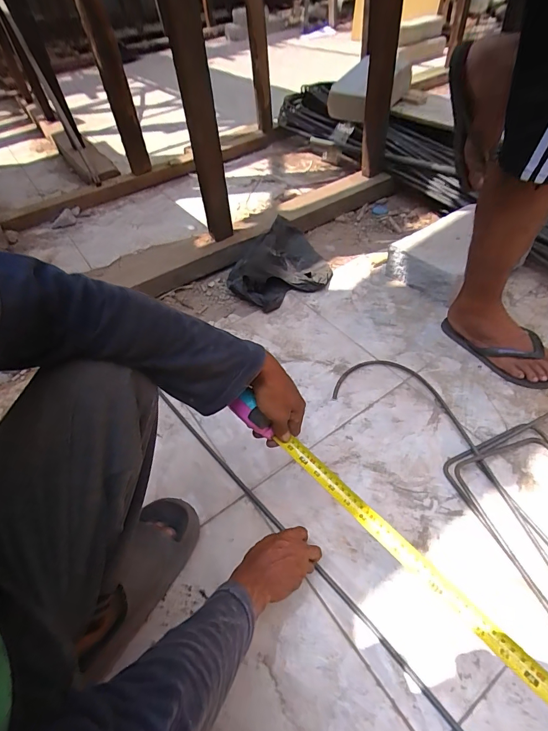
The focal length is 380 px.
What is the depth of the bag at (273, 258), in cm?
104.1
